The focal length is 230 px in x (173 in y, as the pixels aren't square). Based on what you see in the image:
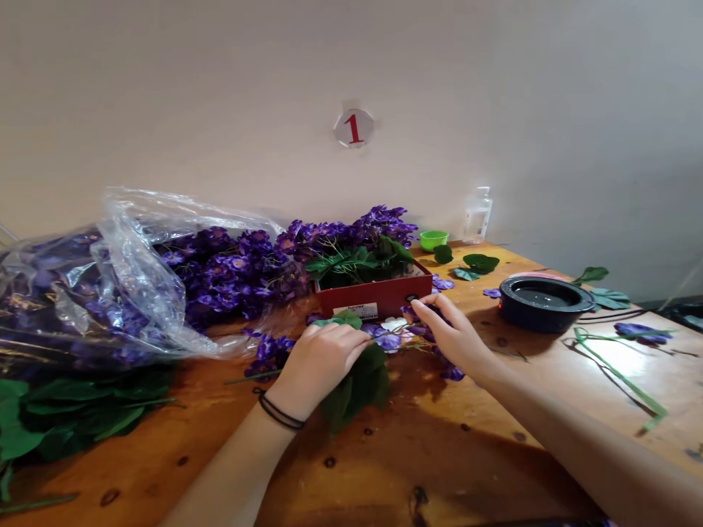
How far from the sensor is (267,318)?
0.467 meters

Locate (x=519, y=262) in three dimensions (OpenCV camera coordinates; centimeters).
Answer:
(43.3, -0.2, 62.8)

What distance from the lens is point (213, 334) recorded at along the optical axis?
0.460m

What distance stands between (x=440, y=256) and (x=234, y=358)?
586 mm

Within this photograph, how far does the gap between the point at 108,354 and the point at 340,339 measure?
1.152ft

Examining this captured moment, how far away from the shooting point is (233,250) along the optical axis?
1.907 feet

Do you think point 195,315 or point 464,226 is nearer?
point 195,315

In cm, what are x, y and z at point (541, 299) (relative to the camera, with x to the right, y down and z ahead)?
(31.7, 8.0, 40.8)

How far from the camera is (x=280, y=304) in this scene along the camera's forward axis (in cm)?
49.9

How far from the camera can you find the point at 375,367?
0.951ft

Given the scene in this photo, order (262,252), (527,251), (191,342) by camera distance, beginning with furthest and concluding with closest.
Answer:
(527,251) > (262,252) > (191,342)

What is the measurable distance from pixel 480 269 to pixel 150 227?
77.5cm

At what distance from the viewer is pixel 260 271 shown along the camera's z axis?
0.592 metres

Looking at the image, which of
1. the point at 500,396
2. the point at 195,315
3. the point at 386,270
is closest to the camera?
the point at 500,396

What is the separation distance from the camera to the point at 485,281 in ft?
1.818

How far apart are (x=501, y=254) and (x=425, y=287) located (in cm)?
41.9

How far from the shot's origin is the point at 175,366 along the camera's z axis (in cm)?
36.2

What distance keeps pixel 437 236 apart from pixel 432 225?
3.71 inches

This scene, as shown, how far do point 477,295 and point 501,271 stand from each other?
15.1 cm

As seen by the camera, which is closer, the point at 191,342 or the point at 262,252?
the point at 191,342

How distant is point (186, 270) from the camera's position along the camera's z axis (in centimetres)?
52.7

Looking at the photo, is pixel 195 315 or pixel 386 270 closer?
pixel 195 315

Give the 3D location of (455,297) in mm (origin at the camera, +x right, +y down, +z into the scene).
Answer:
(221, 98, 509)
